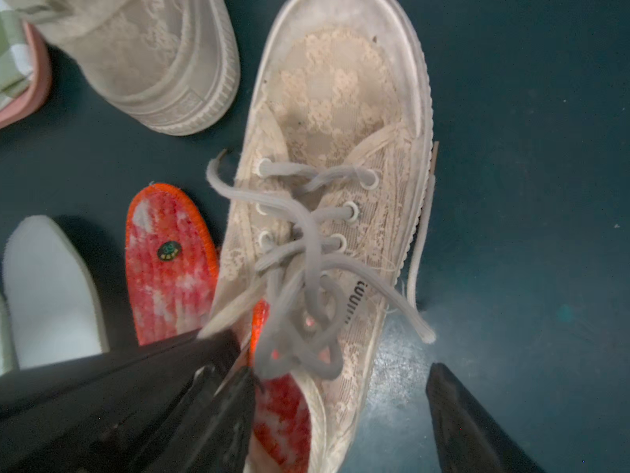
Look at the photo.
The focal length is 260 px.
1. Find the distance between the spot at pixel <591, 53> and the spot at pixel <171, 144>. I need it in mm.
270 mm
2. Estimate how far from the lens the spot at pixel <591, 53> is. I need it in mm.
136 mm
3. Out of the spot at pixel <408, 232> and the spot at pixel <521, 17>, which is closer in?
the spot at pixel <408, 232>
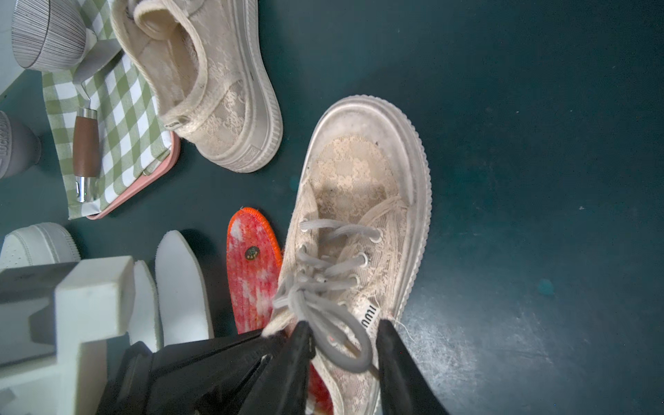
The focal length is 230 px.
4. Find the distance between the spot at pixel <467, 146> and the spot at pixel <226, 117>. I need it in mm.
191 mm
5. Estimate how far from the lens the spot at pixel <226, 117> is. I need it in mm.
188 mm
